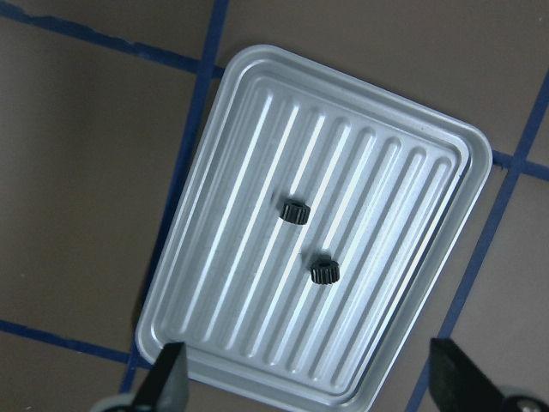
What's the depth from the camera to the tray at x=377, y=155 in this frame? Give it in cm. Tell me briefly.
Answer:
Its depth is about 29.1 centimetres.
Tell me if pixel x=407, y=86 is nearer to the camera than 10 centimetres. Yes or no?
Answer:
no
